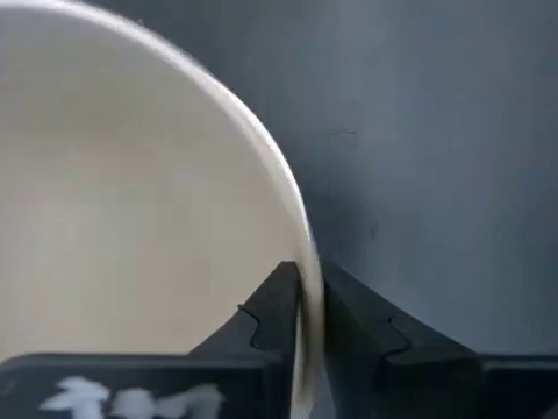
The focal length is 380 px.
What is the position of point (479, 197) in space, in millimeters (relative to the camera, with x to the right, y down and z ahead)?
(128, -8, 243)

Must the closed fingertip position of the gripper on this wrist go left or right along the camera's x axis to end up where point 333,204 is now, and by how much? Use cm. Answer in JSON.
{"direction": "right", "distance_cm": 2.9}

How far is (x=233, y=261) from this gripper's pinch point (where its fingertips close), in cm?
2.3

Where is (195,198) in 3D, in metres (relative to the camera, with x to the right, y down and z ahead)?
(-0.026, -0.003, 0.116)

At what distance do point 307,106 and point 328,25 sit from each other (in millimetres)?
55

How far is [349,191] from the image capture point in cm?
25.4

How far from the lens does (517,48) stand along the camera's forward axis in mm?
235

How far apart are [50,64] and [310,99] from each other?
0.179 meters

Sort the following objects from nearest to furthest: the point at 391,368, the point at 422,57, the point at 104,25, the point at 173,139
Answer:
1. the point at 391,368
2. the point at 104,25
3. the point at 173,139
4. the point at 422,57

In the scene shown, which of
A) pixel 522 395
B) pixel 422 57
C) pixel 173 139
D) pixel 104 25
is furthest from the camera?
pixel 422 57

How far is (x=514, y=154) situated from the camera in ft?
0.784

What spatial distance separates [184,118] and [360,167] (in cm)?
17.0

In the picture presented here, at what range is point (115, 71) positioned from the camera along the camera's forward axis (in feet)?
0.321

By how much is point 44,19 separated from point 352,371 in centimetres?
10.5

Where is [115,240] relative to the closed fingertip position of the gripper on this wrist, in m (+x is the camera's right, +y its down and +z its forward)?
(-0.063, -0.008, 0.018)

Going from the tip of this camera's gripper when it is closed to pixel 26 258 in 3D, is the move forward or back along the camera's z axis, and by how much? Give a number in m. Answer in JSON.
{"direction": "forward", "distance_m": 0.019}

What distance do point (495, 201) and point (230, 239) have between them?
0.200 metres

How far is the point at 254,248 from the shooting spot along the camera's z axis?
11.1cm

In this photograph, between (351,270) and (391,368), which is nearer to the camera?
(391,368)

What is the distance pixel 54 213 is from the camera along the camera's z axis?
0.413 feet

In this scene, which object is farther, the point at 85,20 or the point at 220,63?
the point at 220,63

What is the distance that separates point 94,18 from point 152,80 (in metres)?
0.019

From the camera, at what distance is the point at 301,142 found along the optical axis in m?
0.257

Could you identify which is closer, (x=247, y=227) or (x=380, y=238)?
(x=247, y=227)

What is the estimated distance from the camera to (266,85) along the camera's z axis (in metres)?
0.258

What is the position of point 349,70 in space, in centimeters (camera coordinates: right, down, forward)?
(4.6, -9.2, 25.0)

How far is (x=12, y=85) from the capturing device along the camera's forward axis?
105mm
